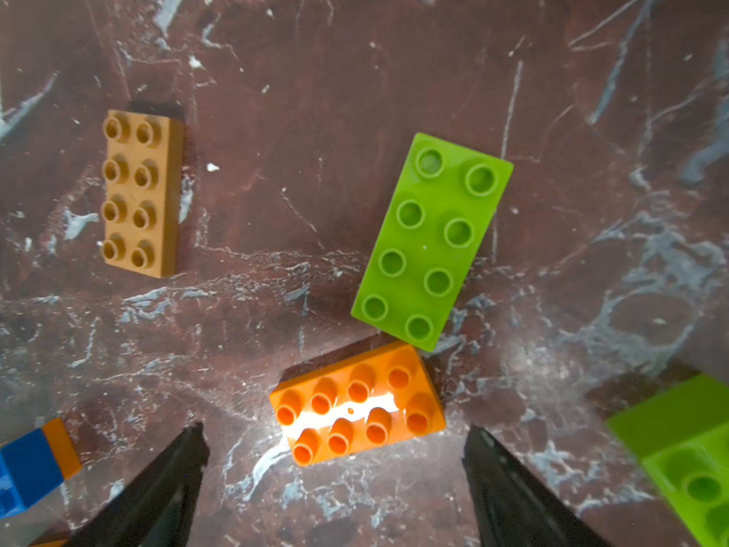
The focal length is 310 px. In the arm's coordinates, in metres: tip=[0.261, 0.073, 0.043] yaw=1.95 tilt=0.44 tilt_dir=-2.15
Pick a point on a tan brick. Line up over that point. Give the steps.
Tan brick: at (141, 193)
Where the gripper would land: (350, 401)
Gap right in the picture ≈ -0.092 m
Gap up in the picture ≈ 0.074 m
Picture right, in the arm's axes = (cos(yaw), sin(yaw)) = (cos(1.95), sin(1.95)) = (-0.370, 0.929)
Picture up, in the arm's axes = (-sin(yaw), cos(yaw)) = (-0.929, -0.370)
Move = gap right × picture right + gap up × picture up = -0.092 × (-0.370, 0.929) + 0.074 × (-0.929, -0.370) = (-0.035, -0.113) m
New position = tip + move = (0.261, 0.073) + (-0.035, -0.113) = (0.226, -0.040) m
Length of the move = √((-0.035)² + (-0.113)²) = 0.118 m
Already lined up (within 0.02 m)? 0.118 ≥ 0.02, so no
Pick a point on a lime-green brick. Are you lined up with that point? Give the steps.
Lime-green brick: at (433, 241)
Where the gripper would land: (350, 401)
Gap right in the picture ≈ 0.028 m
Gap up in the picture ≈ 0.058 m
Picture right, in the arm's axes = (cos(yaw), sin(yaw)) = (cos(1.95), sin(1.95)) = (-0.370, 0.929)
Picture up, in the arm's axes = (-sin(yaw), cos(yaw)) = (-0.929, -0.370)
Move = gap right × picture right + gap up × picture up = 0.028 × (-0.370, 0.929) + 0.058 × (-0.929, -0.370) = (-0.064, 0.005) m
New position = tip + move = (0.261, 0.073) + (-0.064, 0.005) = (0.197, 0.078) m
Length of the move = √((-0.064)² + 0.005²) = 0.064 m
Lined up (within 0.02 m)? 0.064 ≥ 0.02, so no
